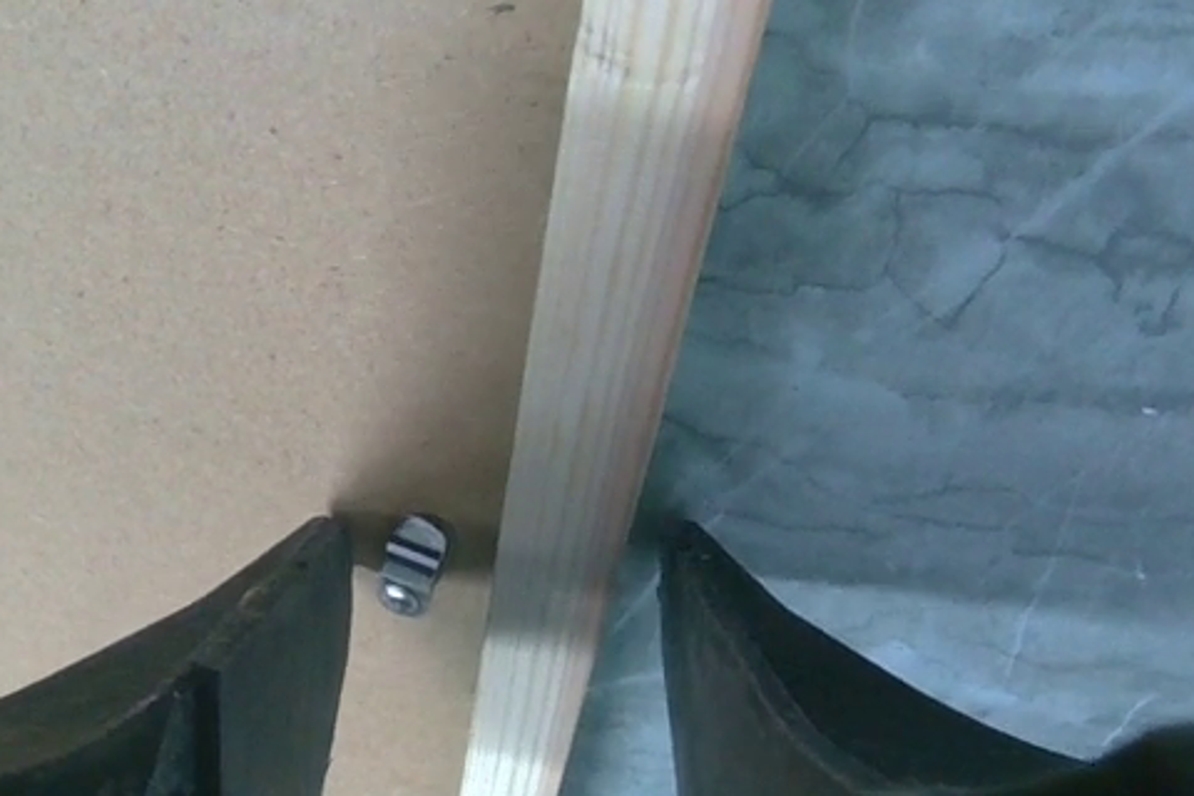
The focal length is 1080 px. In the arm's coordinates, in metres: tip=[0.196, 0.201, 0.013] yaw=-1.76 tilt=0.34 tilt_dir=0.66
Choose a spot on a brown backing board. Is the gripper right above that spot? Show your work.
Brown backing board: at (23, 120)
Where the gripper would land: (502, 538)
Error right in the image ≈ -0.056 m
Error up in the image ≈ 0.055 m
Image right, in the arm's axes = (cos(yaw), sin(yaw)) = (cos(-1.76), sin(-1.76)) = (-0.188, -0.982)
Image up, in the arm's axes = (-sin(yaw), cos(yaw)) = (0.982, -0.188)
Move = error right × image right + error up × image up = -0.056 × (-0.188, -0.982) + 0.055 × (0.982, -0.188) = (0.065, 0.045) m
New position = tip + move = (0.196, 0.201) + (0.065, 0.045) = (0.261, 0.246) m
Distance to move = √(0.065² + 0.045²) = 0.079 m
Lined up (within 0.02 m)? 0.079 ≥ 0.02, so no
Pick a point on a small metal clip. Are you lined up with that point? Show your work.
Small metal clip: at (419, 543)
Where the gripper would land: (502, 538)
Error right in the image ≈ -0.011 m
Error up in the image ≈ -0.001 m
Image right, in the arm's axes = (cos(yaw), sin(yaw)) = (cos(-1.76), sin(-1.76)) = (-0.188, -0.982)
Image up, in the arm's axes = (-sin(yaw), cos(yaw)) = (0.982, -0.188)
Move = error right × image right + error up × image up = -0.011 × (-0.188, -0.982) + (-0.001) × (0.982, -0.188) = (0.001, 0.011) m
New position = tip + move = (0.196, 0.201) + (0.001, 0.011) = (0.197, 0.212) m
Distance to move = √(0.001² + 0.011²) = 0.011 m
Lined up (within 0.02 m)? 0.011 < 0.02, so yes
